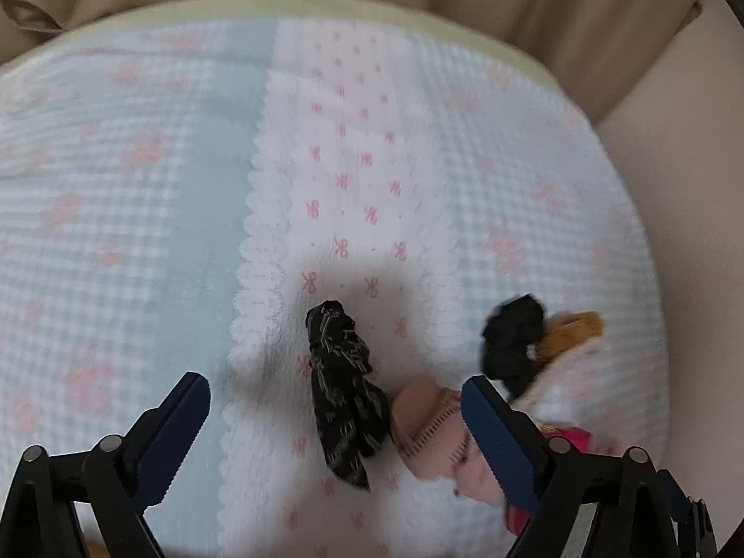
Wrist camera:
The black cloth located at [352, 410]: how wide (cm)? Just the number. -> 4.5
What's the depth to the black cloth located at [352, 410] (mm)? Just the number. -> 194
